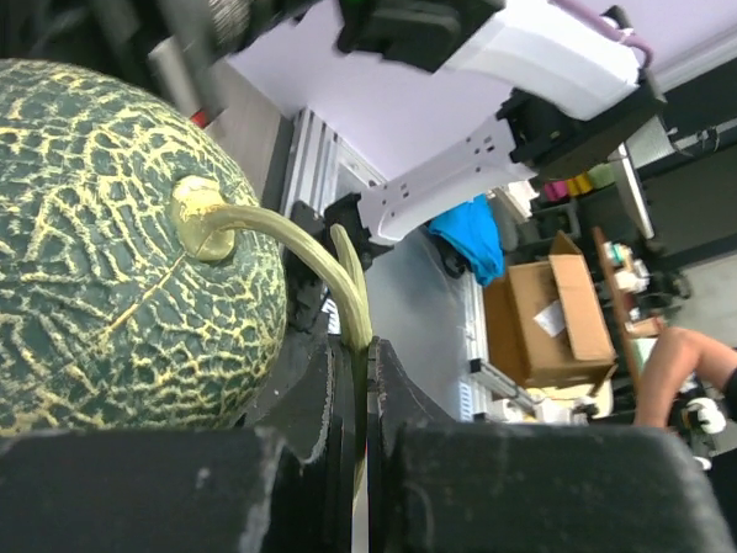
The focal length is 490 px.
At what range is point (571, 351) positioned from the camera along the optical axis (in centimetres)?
136.5

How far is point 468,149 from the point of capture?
0.486 meters

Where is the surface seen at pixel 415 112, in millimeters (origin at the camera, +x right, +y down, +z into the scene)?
(82, -283, 839)

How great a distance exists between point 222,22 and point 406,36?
0.319 feet

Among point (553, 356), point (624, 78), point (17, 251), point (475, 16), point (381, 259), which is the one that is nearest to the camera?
point (17, 251)

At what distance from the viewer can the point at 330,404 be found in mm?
89

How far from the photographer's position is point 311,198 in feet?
2.487

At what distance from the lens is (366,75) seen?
79.0cm

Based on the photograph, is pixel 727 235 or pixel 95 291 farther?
pixel 727 235

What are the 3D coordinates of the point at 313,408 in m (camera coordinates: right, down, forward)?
(-0.010, 0.023, 0.085)

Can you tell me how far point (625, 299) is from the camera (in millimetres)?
2999

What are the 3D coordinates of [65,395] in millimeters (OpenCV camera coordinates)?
(-69, 27, 108)

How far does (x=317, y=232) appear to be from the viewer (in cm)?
71.5

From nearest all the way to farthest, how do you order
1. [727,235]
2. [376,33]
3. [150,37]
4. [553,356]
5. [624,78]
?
[150,37]
[376,33]
[624,78]
[553,356]
[727,235]

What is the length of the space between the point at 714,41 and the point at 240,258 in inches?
35.20

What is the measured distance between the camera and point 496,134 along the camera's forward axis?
46.5 centimetres

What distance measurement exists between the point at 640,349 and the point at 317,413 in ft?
9.070

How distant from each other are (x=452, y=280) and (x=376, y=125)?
38.5 cm

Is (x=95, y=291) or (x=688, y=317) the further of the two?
(x=688, y=317)

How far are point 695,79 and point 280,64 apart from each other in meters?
0.729

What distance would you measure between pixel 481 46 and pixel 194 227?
0.236 m

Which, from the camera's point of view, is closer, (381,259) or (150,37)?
(150,37)

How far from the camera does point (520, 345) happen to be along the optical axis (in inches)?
56.90
